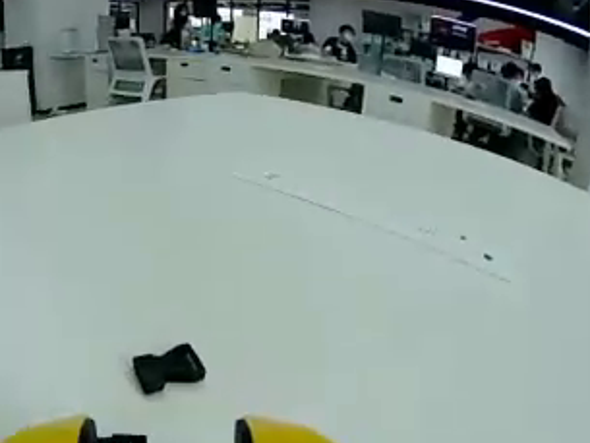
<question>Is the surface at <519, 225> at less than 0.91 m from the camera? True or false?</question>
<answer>True.</answer>
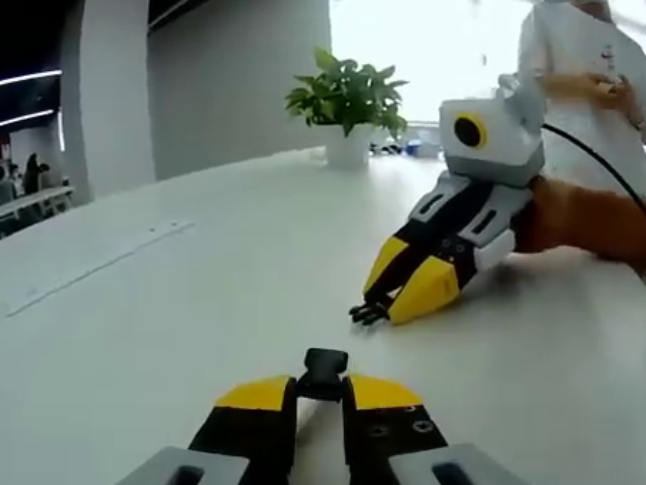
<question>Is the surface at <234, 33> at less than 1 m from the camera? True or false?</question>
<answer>False.</answer>
